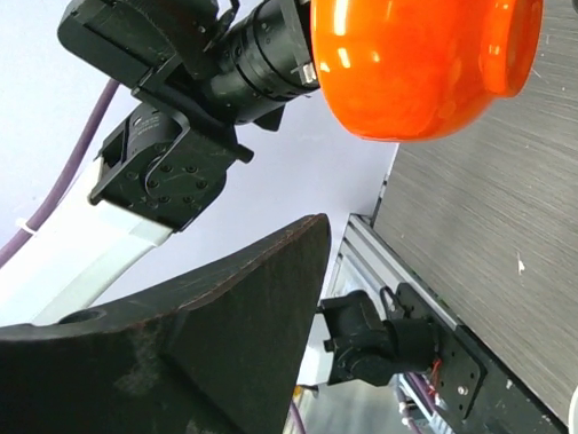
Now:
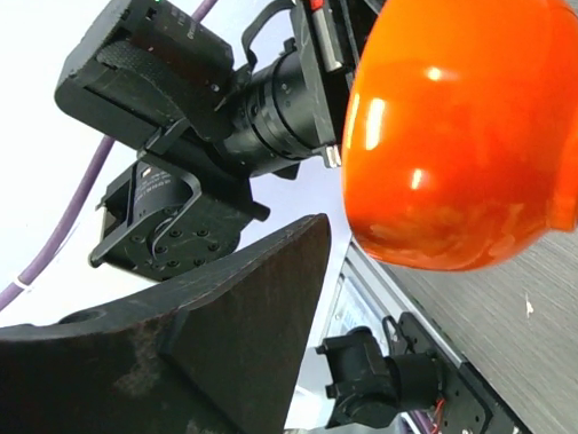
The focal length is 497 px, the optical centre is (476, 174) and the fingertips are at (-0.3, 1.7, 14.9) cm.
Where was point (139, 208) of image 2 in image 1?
[132, 148]
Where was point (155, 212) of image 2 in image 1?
[146, 147]
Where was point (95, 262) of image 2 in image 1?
[94, 200]
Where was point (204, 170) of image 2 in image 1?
[192, 112]
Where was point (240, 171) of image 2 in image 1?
[226, 116]
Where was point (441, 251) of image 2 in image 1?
[403, 116]
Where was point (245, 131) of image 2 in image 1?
[230, 72]
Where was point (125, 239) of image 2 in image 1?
[120, 176]
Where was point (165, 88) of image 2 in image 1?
[157, 21]
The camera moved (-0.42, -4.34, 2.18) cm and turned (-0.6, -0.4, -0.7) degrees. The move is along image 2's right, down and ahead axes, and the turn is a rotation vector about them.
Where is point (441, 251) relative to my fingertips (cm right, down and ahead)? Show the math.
In image 1: (403, 116)
Lens distortion: small
Corrected for the turn = (403, 116) rotated by (0.6, 0.4, 0.7) degrees = (407, 110)
Parallax in y = 110 - 251 = -141 px
Pixels from centre = 110 - 174 = -64 px
Depth = (focal length * move down - pixels from centre * move ahead) / parallax = (497 * (-4.34) - (-64) * 2.18) / (-141) = (-2156.98 - (-139.52)) / (-141) = -2017.46 / (-141) = 14.3 cm
Right of the camera = (x - centre x) * depth / focal length = (441 - 476) * 14.3 / 497 = -1.0 cm
Down from the camera = (y - centre y) * depth / focal length = (251 - 174) * 14.3 / 497 = 2.2 cm
From the fingertips = (right, down, depth) - fingertips = (-1.0, 2.2, 14.3) - (-0.3, 1.7, 14.9) = (-0.7, 0.5, -0.6) cm
Between the fingers? yes
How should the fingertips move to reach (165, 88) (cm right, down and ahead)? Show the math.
In image 1: (157, 21)
Lens distortion: small
Corrected for the turn = (157, 21) rotated by (0.6, 0.4, 0.7) degrees = (163, 12)
Parallax in y = 12 - 88 = -76 px
Pixels from centre = 12 - 174 = -162 px
Depth = (focal length * move down - pixels from centre * move ahead) / parallax = (497 * (-4.34) - (-162) * 2.18) / (-76) = (-2156.98 - (-353.16)) / (-76) = -1803.82 / (-76) = 23.7 cm
Right of the camera ~ -15.0 cm
Down from the camera ~ -4.2 cm
From the fingertips = (right, down, depth) - fingertips = (-15.0, -4.2, 23.7) - (-0.3, 1.7, 14.9) = (-14.7, -5.9, 8.8) cm
Between the fingers? no
